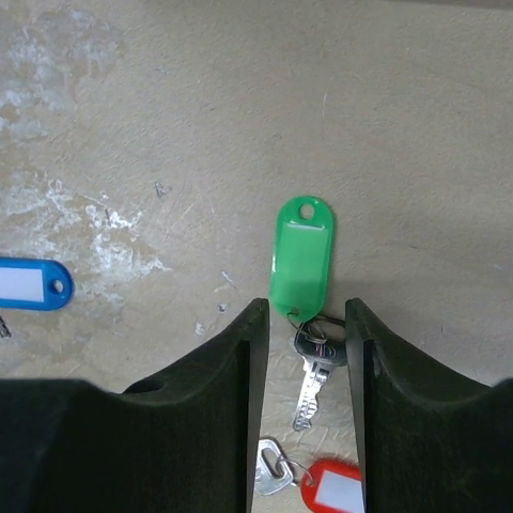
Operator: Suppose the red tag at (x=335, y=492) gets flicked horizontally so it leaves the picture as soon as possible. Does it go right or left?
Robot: Right
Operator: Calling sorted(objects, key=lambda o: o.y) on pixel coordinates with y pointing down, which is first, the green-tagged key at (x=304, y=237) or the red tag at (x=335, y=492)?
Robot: The green-tagged key
